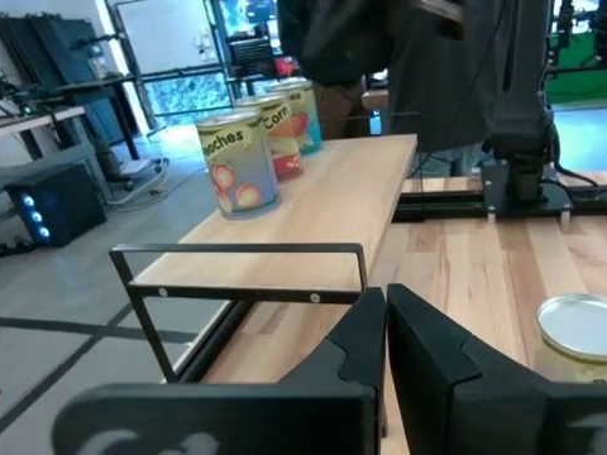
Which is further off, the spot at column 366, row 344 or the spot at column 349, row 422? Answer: the spot at column 366, row 344
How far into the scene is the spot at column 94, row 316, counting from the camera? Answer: 215 cm
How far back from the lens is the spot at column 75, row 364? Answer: 182 cm
